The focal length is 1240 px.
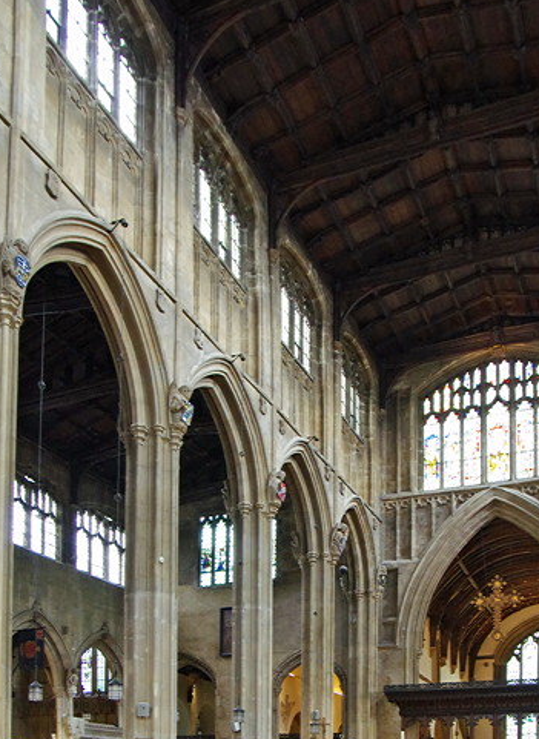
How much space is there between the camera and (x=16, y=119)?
60.2ft

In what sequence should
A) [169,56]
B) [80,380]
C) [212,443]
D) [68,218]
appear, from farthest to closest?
[212,443] > [80,380] > [169,56] > [68,218]

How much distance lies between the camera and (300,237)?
110 feet

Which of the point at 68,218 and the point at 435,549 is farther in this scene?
the point at 435,549

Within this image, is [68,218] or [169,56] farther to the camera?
[169,56]

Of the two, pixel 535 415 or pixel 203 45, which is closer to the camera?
pixel 203 45

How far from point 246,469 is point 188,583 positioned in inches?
503

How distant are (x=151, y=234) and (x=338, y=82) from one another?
290 inches

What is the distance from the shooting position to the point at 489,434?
3940 cm

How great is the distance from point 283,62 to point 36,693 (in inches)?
586

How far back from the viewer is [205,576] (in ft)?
131

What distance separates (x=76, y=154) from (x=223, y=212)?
7946 mm

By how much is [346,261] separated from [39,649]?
1355 centimetres

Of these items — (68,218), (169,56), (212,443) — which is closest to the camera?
(68,218)

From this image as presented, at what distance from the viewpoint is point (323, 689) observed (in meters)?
31.9

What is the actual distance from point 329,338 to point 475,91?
9.04 metres

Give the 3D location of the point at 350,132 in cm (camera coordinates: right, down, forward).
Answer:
(197, -573, 3000)

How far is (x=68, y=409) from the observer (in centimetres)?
3390

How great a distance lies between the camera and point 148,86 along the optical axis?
24.4 m

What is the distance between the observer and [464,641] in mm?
53273

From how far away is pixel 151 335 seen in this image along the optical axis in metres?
22.7

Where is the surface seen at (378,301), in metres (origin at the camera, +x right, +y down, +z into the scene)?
(3.35, -2.08, 38.03)

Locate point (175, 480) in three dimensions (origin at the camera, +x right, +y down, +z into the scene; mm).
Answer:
(-1755, 2073, 23220)
